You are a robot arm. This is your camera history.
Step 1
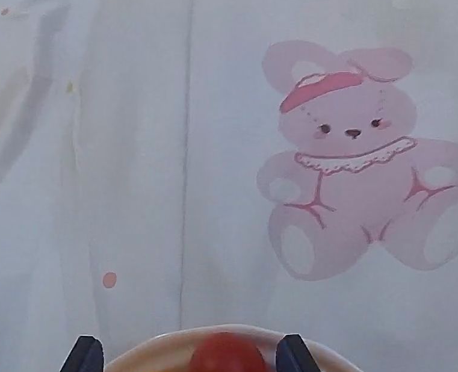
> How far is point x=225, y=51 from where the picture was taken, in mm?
Roughly 248 mm.
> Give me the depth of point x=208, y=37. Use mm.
Roughly 259 mm.
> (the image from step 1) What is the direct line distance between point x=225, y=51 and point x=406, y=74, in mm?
Roughly 121 mm.
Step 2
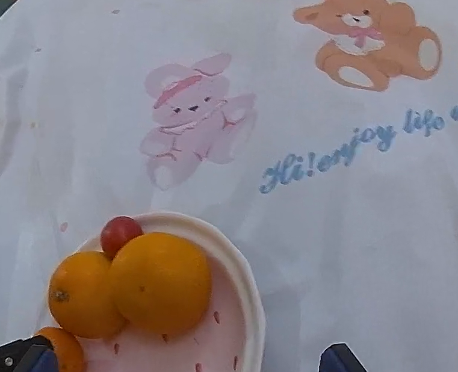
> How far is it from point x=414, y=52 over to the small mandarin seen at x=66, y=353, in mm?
Roughly 330 mm.
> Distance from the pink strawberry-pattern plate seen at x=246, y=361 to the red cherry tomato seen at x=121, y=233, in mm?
Roughly 121 mm.
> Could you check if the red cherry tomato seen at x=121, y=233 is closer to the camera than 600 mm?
Yes.
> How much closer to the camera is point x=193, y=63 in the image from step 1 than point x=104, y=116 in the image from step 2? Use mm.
118 mm.
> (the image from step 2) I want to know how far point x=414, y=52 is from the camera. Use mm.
Roughly 243 mm.
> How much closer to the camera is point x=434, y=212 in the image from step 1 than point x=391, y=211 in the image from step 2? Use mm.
45 mm.
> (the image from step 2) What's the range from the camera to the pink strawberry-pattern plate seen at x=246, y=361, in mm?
Roughly 183 mm.
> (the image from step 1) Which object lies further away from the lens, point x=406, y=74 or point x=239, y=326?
Point x=406, y=74.
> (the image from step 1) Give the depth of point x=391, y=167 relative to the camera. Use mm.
Roughly 171 mm.
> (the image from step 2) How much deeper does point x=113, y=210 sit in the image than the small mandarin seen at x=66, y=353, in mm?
Roughly 89 mm.
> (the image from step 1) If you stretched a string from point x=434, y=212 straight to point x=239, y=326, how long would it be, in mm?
Roughly 103 mm.
